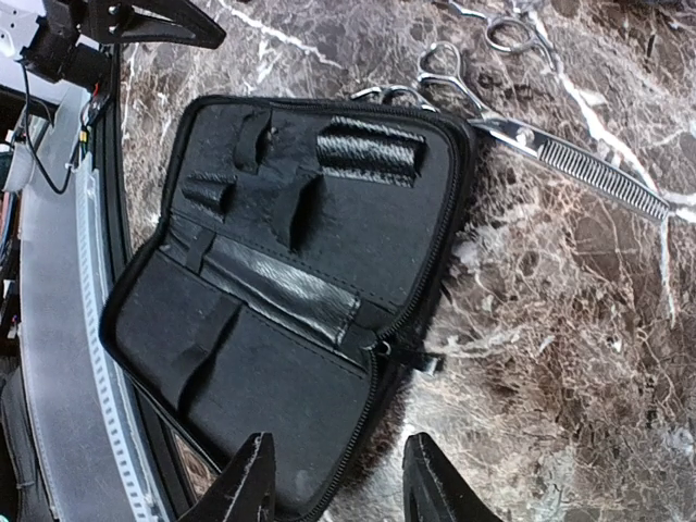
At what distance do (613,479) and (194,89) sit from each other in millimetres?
394

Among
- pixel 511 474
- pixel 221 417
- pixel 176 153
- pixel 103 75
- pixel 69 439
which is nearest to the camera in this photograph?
pixel 511 474

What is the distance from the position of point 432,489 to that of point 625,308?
0.11 meters

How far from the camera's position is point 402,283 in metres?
0.16

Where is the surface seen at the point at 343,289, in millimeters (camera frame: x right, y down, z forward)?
(2, 13, 179)

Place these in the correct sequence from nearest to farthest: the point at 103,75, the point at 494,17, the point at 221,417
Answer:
1. the point at 494,17
2. the point at 221,417
3. the point at 103,75

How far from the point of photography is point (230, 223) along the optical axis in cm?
22.7

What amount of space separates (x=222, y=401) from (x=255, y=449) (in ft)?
0.42

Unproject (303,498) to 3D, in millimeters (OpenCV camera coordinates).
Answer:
(-16, 112, 152)

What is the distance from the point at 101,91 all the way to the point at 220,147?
0.36m

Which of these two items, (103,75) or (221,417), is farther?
(103,75)

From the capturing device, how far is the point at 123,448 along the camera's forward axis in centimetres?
28.5

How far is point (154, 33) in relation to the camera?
0.16m

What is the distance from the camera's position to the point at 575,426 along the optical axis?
0.12m

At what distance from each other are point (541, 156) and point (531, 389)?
0.10m

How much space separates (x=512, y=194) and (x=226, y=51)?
0.26 meters

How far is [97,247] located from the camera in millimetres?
351

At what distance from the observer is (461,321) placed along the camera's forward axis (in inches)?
6.09

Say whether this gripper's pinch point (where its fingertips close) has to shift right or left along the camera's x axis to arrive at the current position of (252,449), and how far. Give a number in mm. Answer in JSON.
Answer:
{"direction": "left", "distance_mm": 21}

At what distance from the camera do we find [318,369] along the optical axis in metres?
0.18

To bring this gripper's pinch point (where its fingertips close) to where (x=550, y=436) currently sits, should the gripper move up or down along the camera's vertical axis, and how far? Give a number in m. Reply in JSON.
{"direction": "down", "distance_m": 0.021}

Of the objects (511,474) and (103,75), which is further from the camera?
(103,75)

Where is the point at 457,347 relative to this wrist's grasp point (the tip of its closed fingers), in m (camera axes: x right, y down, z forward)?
(0.052, -0.015, 0.060)

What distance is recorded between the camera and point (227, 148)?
0.780 ft

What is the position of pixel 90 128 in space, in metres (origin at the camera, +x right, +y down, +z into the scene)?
(-0.362, -0.195, 0.439)

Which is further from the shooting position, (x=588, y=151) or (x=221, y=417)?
(x=221, y=417)

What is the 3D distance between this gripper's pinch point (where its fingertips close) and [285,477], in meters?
0.09
